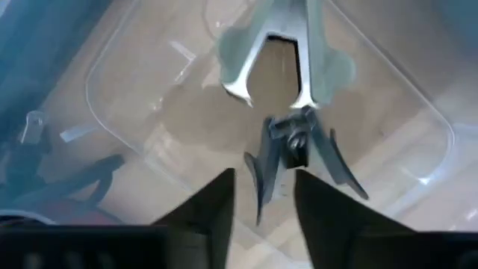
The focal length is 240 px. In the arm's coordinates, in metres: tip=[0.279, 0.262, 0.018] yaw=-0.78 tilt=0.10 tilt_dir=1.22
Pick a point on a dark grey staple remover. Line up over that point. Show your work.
Dark grey staple remover: at (293, 146)
Spot straight below the gripper: (262, 166)
Offset right in the picture ≈ 0.016 m
Offset up in the picture ≈ 0.011 m
Picture right, in the arm's axes = (cos(yaw), sin(yaw)) = (cos(-0.78), sin(-0.78)) = (0.711, -0.703)
Picture up, in the arm's axes = (-sin(yaw), cos(yaw)) = (0.703, 0.711)
Move = offset right × picture right + offset up × picture up = 0.016 × (0.711, -0.703) + 0.011 × (0.703, 0.711) = (0.019, -0.003) m
Target = tip + move = (0.279, 0.262) + (0.019, -0.003) = (0.298, 0.259) m
Distance to move = √(0.019² + (-0.003)²) = 0.019 m
Lined up to begin with (within 0.02 m)? 0.019 < 0.02, so yes
